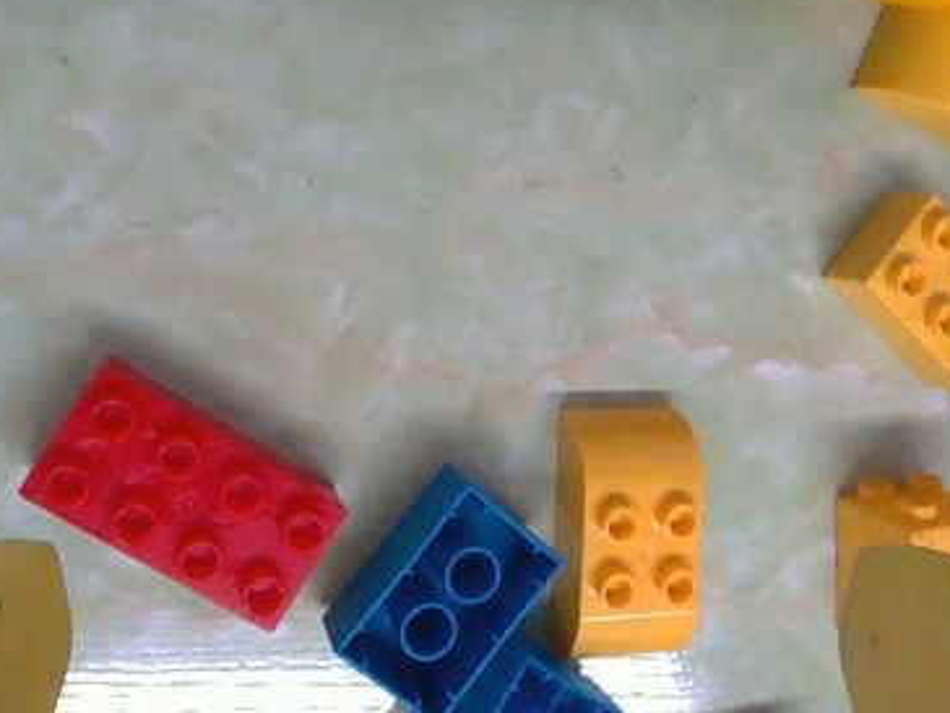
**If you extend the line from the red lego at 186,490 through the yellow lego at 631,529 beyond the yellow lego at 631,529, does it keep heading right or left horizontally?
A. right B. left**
A

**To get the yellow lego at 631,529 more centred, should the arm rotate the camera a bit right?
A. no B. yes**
B

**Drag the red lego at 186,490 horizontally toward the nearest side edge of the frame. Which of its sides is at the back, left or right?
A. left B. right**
B

